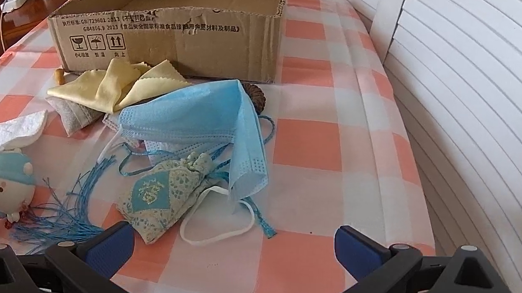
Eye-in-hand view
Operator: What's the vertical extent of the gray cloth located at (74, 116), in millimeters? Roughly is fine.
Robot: It's 16 mm tall.
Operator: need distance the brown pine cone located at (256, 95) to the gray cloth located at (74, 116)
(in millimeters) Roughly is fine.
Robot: That's roughly 172 mm.
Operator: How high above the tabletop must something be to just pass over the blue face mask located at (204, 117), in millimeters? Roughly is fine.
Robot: It reaches 48 mm.
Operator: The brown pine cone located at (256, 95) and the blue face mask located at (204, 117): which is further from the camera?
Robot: Probably the brown pine cone.
